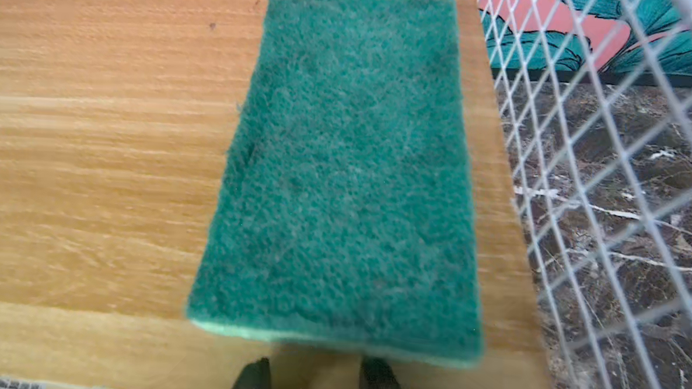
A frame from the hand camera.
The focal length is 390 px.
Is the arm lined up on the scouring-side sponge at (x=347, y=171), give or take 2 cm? No.
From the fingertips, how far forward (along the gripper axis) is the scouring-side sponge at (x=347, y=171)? 0.033 m.
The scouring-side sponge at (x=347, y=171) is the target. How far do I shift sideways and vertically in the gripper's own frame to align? 0.011 m to the right, 0.036 m up.
